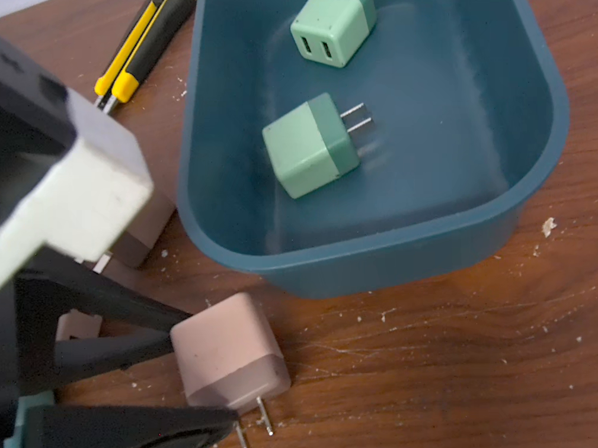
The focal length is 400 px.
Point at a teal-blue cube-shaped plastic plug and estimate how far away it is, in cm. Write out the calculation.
Pixel: (332, 26)
Opposite edges: (307, 1), (363, 41)
Apparent size = sqrt((363 - 307)^2 + (41 - 1)^2) = 69 px
True size ≈ 4.5 cm
Distance from the camera = focal length * true size / apparent size = 400 * 4.5 / 69 = 26.1 cm
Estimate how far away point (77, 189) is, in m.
0.10
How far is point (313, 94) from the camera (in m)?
0.28
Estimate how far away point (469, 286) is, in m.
0.21
